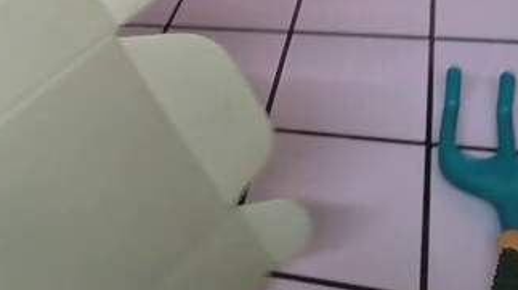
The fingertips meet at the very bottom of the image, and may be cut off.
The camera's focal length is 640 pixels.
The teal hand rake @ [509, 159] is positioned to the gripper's right.
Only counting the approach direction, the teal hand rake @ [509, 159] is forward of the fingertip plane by 21 centimeters.
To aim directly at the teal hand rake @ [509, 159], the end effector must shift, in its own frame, down.
